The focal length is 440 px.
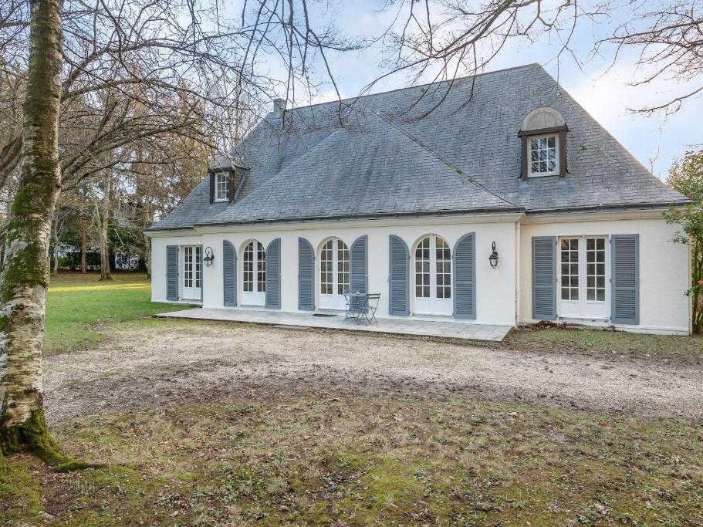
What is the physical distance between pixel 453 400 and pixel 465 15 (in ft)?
13.6

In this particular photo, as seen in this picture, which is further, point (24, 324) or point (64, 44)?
point (64, 44)

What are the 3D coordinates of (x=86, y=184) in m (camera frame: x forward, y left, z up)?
(6.49, 3.91, 1.16)

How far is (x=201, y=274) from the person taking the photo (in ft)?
54.3

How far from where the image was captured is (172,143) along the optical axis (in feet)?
21.0

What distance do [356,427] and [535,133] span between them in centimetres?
1038

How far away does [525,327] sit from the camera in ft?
36.3

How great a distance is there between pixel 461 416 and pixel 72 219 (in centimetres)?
3609

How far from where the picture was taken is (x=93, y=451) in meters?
3.66

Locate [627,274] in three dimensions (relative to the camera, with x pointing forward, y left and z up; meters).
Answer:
(10.60, -6.55, -0.26)

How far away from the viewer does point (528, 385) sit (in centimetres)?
617

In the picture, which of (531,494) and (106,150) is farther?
(106,150)

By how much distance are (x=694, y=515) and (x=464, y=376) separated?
3.72m

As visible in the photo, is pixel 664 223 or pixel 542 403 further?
pixel 664 223

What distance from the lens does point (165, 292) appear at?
16810mm

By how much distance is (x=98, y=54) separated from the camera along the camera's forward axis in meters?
4.41

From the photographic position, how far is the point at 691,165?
14086 millimetres

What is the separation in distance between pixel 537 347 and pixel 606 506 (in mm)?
6233

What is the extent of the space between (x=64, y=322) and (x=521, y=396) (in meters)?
11.3

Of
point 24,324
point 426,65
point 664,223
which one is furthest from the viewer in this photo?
point 664,223

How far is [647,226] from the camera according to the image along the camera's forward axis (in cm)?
1038

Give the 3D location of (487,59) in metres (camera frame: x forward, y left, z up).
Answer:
(4.43, -1.35, 2.03)

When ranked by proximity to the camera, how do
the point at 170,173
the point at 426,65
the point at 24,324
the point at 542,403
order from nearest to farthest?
the point at 24,324
the point at 426,65
the point at 542,403
the point at 170,173
